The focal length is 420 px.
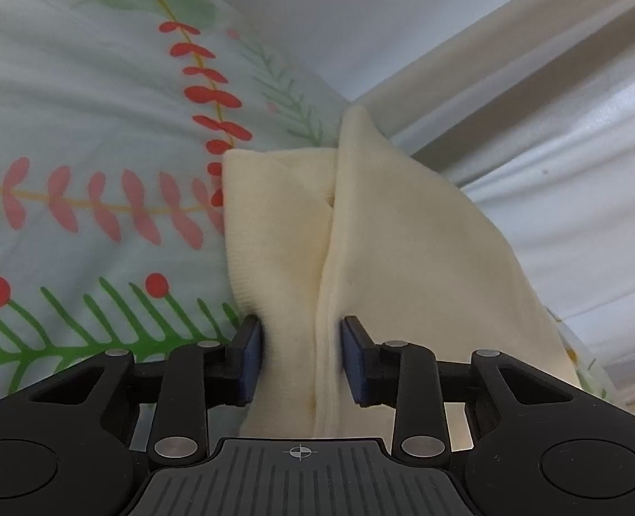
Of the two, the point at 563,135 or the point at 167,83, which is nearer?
the point at 167,83

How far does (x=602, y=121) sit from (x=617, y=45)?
8.0cm

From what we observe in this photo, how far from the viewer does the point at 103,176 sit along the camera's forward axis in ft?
0.476

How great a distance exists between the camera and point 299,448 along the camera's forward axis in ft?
0.209

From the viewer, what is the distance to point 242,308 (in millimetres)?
161

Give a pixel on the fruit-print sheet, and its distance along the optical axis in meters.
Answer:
(18, 135), 0.122 meters

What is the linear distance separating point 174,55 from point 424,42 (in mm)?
186

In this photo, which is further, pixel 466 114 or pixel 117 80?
pixel 466 114

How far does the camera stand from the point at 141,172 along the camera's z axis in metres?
0.158

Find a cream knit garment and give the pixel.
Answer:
[376, 247]

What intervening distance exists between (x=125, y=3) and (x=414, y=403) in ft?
0.758

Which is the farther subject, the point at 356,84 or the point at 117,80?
the point at 356,84

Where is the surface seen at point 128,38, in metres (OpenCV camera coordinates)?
(-0.096, -0.110, 0.175)

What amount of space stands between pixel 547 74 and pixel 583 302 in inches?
15.08

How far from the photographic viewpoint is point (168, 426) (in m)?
0.067

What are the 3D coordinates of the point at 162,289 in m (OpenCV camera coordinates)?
(-0.057, 0.012, 0.147)

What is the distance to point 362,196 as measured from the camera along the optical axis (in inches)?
8.33

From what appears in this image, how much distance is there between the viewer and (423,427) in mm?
69

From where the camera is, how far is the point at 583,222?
413mm
